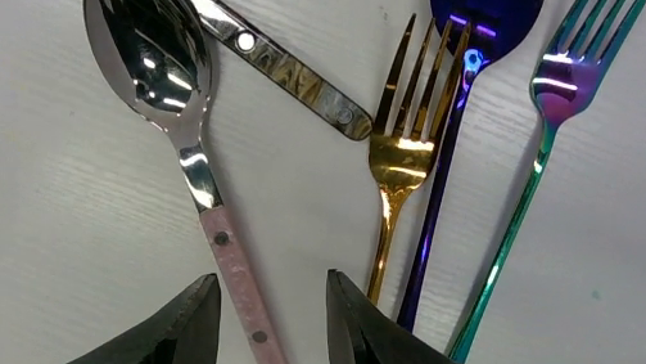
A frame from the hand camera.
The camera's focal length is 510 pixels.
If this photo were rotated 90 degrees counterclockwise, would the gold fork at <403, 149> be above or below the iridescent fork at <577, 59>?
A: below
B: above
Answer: A: below
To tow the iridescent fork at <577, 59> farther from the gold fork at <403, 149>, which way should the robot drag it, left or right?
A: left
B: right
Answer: B: right
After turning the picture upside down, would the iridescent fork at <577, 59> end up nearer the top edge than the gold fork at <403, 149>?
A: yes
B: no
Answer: B: no
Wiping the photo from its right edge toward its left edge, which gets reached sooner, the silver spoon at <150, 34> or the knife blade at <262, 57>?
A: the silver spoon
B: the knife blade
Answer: B: the knife blade
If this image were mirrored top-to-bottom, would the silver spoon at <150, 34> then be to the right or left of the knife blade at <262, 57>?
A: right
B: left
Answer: B: left
